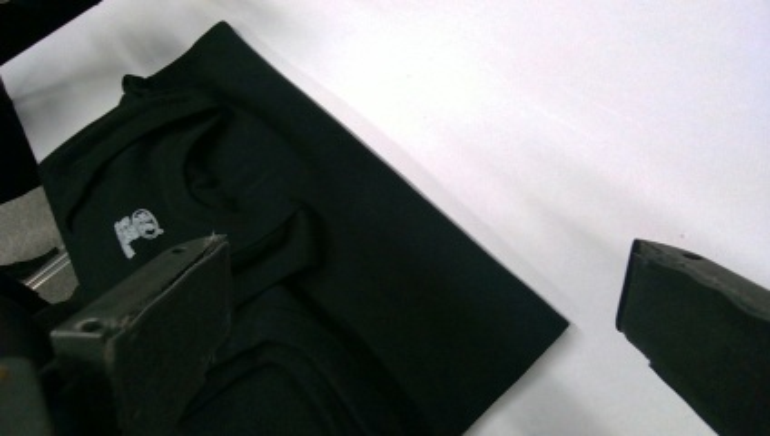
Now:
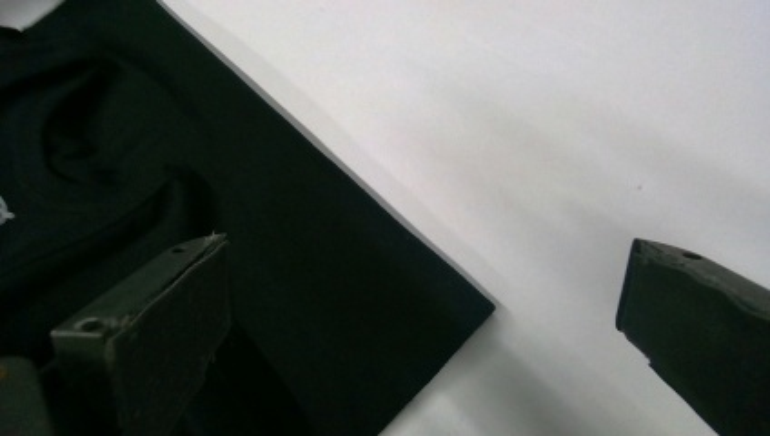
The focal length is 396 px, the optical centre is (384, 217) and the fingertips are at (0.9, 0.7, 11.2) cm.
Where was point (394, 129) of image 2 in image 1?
[477, 179]
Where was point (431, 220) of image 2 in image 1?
[512, 254]
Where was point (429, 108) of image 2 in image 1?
[506, 162]
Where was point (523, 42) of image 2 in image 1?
[583, 115]
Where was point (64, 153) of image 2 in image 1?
[197, 183]
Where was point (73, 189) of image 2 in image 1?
[210, 213]
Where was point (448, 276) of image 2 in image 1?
[528, 297]
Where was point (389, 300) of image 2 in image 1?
[480, 315]
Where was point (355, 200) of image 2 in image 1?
[448, 234]
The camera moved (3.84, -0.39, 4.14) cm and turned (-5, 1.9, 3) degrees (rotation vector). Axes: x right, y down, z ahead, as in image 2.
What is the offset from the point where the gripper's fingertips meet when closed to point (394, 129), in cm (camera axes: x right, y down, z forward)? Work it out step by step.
In image 1: (477, 179)
Lens distortion: small
Without the rotation = (477, 179) rotated by (5, -1.9, -3) degrees = (461, 140)
Parallax in x = 461 - 394 = 67 px
Pixels from centre = 461 - 384 = 77 px
Depth = (focal length · move right - pixels from centre · move ahead) / parallax = (396 · 3.84 - 77 · 4.14) / 67 = (1520.64 - 318.78) / 67 = 1201.86 / 67 = 17.9 cm
Right of the camera = (x - centre x) · depth / focal length = (394 - 384) · 17.9 / 396 = 0.5 cm
Down from the camera = (y - centre y) · depth / focal length = (129 - 217) · 17.9 / 396 = -4.0 cm
Offset = (right, down, depth) - fingertips = (0.5, -4.0, 17.9) - (0.9, 0.7, 11.2) = (-0.4, -4.7, 6.7) cm
Would the fingertips close on that exact spot? no
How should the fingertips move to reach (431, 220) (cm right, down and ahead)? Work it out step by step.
In image 1: (512, 254)
Lens distortion: small
Without the rotation = (512, 254) rotated by (5, -1.9, -3) degrees = (498, 213)
Parallax in x = 498 - 431 = 67 px
Pixels from centre = 498 - 384 = 114 px
Depth = (focal length · move right - pixels from centre · move ahead) / parallax = (396 · 3.84 - 114 · 4.14) / 67 = (1520.64 - 471.96) / 67 = 1048.68 / 67 = 15.7 cm
Right of the camera = (x - centre x) · depth / focal length = (431 - 384) · 15.7 / 396 = 1.9 cm
Down from the camera = (y - centre y) · depth / focal length = (220 - 217) · 15.7 / 396 = 0.1 cm
Offset = (right, down, depth) - fingertips = (1.9, 0.1, 15.7) - (0.9, 0.7, 11.2) = (1.0, -0.6, 4.5) cm
Would the fingertips close on that exact spot? no
